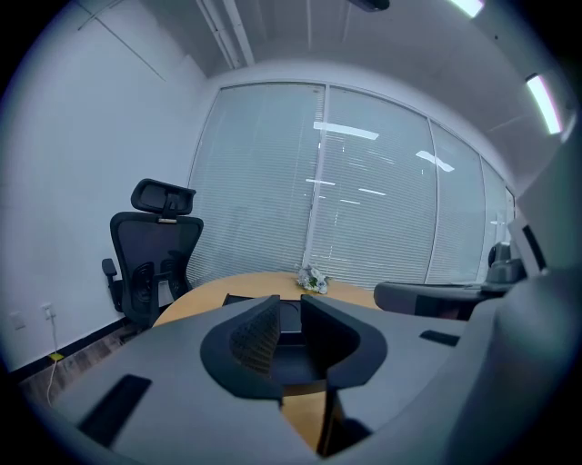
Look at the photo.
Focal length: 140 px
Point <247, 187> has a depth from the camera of 36.8 inches.
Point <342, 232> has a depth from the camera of 34.3 inches.
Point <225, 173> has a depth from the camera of 37.3 inches.
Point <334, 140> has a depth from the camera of 33.8 inches.
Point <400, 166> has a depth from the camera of 31.8 inches.
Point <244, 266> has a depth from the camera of 37.4 inches.
